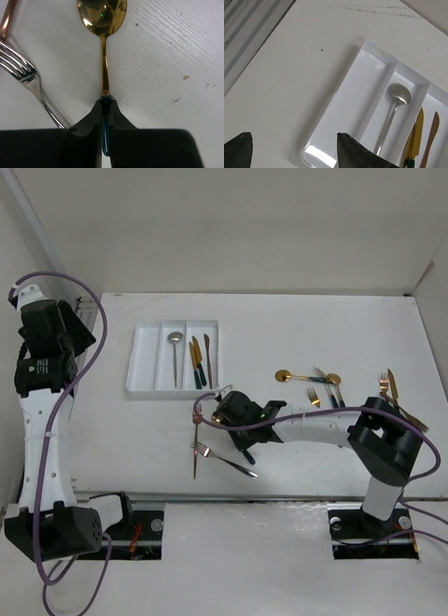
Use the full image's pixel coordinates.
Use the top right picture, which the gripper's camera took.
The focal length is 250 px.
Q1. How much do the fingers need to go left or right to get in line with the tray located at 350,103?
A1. Right 0.098 meters.

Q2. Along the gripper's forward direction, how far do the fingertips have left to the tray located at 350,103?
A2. 0.230 meters.

